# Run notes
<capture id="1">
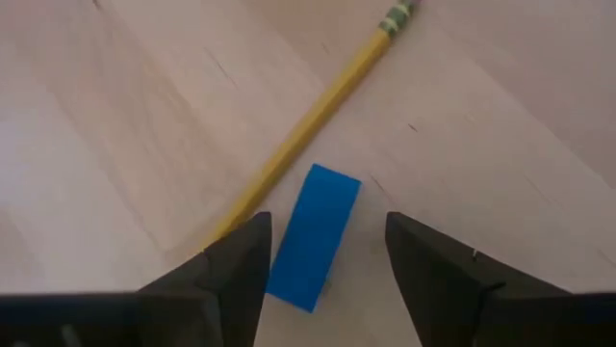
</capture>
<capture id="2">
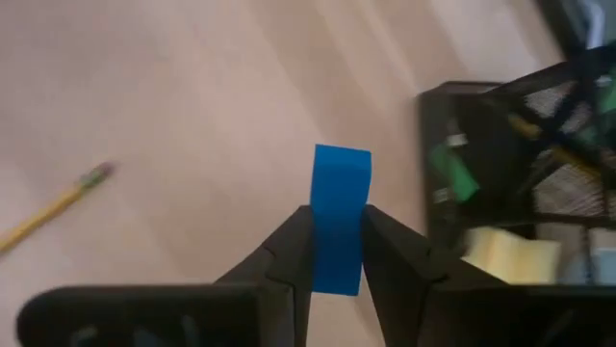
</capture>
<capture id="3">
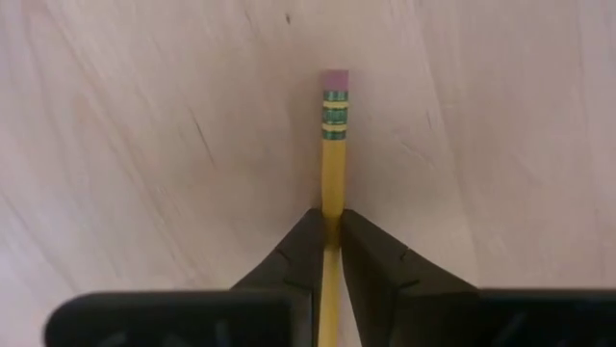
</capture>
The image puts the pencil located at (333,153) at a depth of 84 millimetres.
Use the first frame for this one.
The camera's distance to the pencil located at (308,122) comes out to 121 millimetres.
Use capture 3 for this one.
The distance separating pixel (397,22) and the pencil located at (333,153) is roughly 36 millimetres.
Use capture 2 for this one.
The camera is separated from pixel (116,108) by 212 millimetres.
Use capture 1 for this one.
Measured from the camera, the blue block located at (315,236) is 113 millimetres away.
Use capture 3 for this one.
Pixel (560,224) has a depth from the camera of 100 millimetres.
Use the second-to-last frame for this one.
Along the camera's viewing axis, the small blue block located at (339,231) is 102 millimetres out.
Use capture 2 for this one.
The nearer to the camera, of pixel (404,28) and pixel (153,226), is pixel (153,226).
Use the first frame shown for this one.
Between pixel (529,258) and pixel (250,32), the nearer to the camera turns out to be pixel (529,258).
